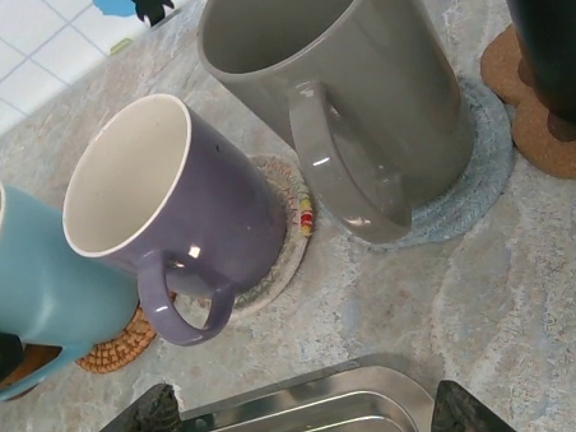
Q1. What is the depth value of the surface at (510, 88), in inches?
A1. The camera sees the surface at (510, 88) at a depth of 9.5 inches.

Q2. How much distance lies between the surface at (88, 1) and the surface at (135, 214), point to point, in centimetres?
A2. The estimated distance from the surface at (135, 214) to the surface at (88, 1) is 34.8 centimetres.

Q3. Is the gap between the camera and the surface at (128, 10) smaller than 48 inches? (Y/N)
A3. Y.

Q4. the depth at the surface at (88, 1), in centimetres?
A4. In camera coordinates, the surface at (88, 1) has a depth of 51.5 centimetres.

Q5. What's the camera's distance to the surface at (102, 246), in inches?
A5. The camera sees the surface at (102, 246) at a depth of 9.4 inches.

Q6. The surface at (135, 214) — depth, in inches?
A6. The camera is separated from the surface at (135, 214) by 10.8 inches.

